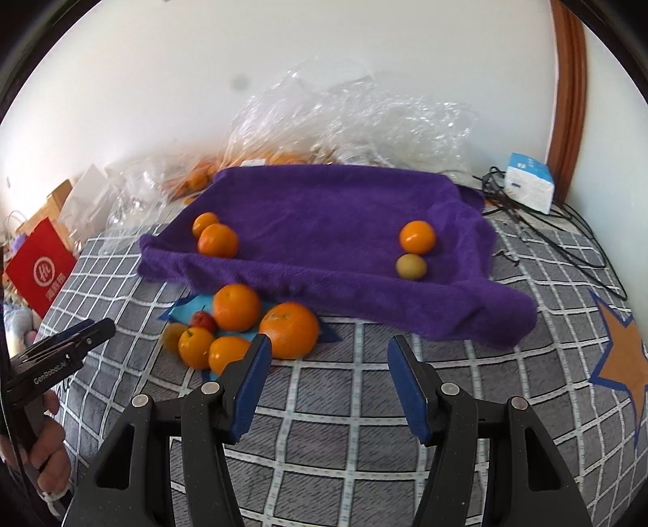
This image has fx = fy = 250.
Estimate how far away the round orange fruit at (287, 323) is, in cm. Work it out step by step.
Physical size ≈ 3.9 cm
Opposite edges: (277, 305), (304, 355)
Size in pixels = sqrt((304 - 277)^2 + (355 - 305)^2) = 57 px
Distance from the camera = focal length * physical size / size in pixels = 250 * 3.9 / 57 = 17.1 cm
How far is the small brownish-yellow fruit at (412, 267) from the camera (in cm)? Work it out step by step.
Physical size ≈ 2.7 cm
Opposite edges: (395, 267), (427, 267)
Size in pixels = 427 - 395 = 32 px
Distance from the camera = focal length * physical size / size in pixels = 250 * 2.7 / 32 = 21.1 cm
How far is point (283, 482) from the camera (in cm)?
10.9
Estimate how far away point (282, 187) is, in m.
0.341
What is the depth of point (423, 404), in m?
0.068
